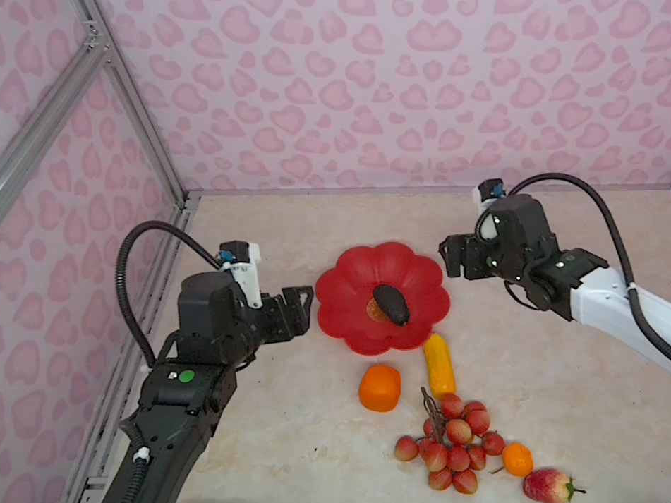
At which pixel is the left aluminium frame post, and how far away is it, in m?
(97, 27), 0.922 m
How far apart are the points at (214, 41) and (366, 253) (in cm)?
49.3
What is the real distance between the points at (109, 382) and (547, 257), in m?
0.84
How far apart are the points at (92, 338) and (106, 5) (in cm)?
59.2
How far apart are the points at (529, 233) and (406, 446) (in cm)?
40.8
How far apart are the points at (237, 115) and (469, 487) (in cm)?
83.8
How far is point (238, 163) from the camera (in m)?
1.21
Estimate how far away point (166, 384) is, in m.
0.55
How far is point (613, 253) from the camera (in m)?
0.62
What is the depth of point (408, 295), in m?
1.04
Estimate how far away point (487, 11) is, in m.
0.95
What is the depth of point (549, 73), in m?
1.04
